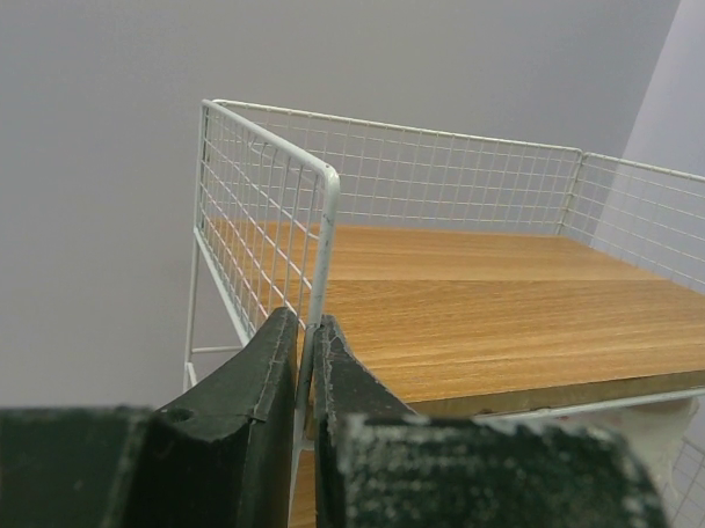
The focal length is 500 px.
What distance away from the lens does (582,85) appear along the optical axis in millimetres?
589

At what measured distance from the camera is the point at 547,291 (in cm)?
27.2

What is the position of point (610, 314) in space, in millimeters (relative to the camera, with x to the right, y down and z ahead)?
(129, 25, 257)

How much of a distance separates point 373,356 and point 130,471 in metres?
0.14

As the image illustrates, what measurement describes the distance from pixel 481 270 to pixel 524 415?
5.00 inches

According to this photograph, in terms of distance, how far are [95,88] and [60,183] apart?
7.1 centimetres

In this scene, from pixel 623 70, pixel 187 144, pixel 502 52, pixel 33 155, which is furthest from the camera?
pixel 623 70

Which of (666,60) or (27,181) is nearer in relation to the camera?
(27,181)

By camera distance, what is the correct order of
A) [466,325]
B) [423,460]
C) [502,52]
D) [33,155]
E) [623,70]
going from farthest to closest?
[623,70] > [502,52] > [33,155] > [466,325] > [423,460]

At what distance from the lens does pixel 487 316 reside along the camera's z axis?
22.3 centimetres

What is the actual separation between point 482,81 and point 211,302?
349 millimetres

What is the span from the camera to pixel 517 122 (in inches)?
22.13

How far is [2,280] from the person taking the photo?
34.0 cm

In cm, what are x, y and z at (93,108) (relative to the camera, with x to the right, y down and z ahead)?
(-18.3, -11.0, 34.3)

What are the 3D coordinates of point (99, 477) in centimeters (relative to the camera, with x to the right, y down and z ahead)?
(-1.6, 1.3, 3.0)

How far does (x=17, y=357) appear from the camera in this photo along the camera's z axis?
36.2cm

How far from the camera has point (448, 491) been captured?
0.101 ft

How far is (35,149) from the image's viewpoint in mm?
330

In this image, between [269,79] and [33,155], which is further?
[269,79]

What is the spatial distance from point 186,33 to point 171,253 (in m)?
0.17

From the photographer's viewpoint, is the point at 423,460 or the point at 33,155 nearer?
the point at 423,460

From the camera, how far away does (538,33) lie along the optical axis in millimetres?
532

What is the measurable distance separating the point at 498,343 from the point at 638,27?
575 millimetres
